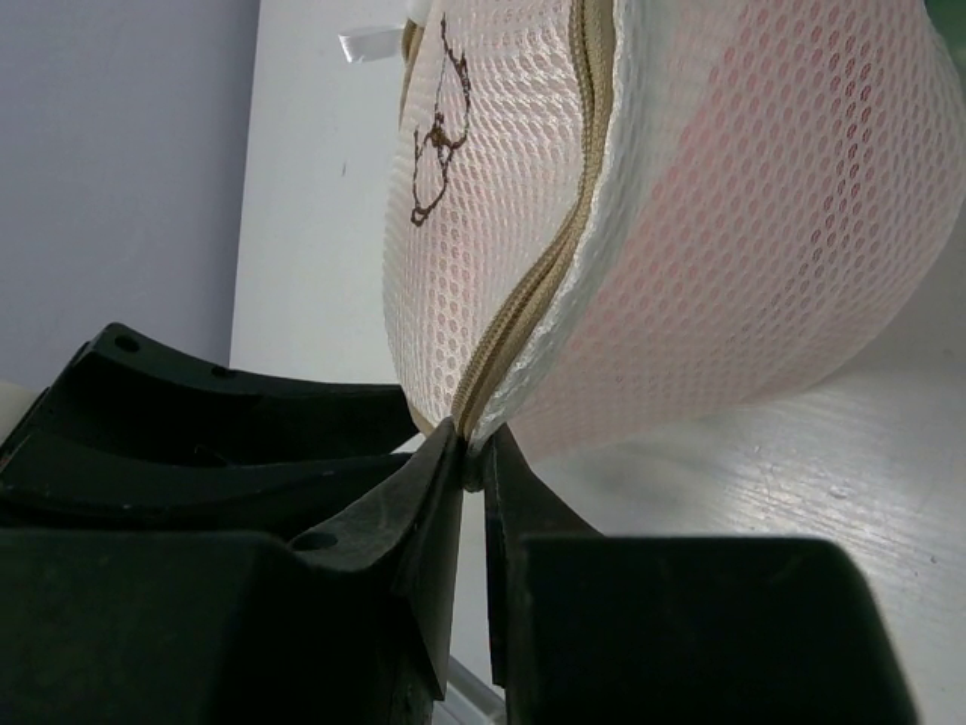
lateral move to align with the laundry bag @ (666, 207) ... Right: 4 cm.
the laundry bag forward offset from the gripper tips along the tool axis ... 2 cm.
